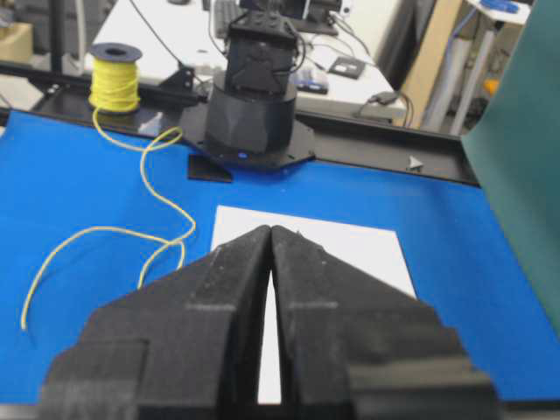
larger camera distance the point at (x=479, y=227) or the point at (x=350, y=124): point at (x=350, y=124)
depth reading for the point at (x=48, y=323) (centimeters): 48.7
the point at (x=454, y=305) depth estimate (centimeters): 59.6
